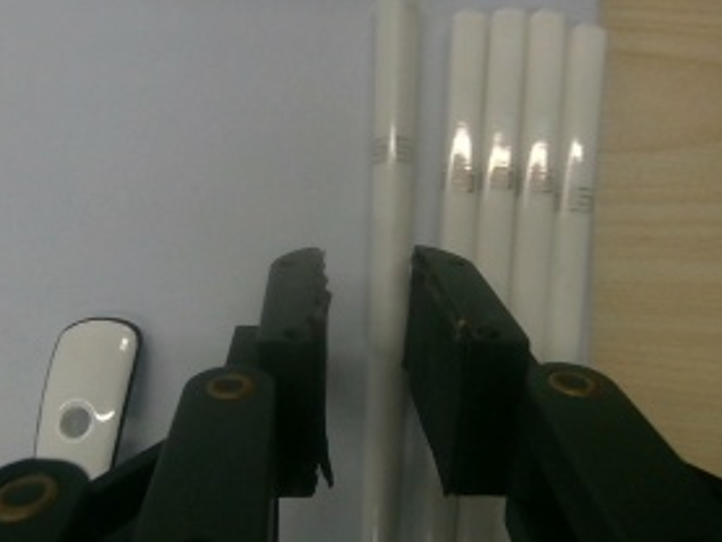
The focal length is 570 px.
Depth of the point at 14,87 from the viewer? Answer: 120 millimeters.
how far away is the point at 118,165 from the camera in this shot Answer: 119 millimeters.
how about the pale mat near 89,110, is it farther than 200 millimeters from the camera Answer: No.
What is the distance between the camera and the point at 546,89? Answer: 112 millimeters.
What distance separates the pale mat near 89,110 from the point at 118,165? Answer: 14 millimeters.
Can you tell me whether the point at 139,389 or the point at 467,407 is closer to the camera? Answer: The point at 467,407.
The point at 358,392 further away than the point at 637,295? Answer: No.
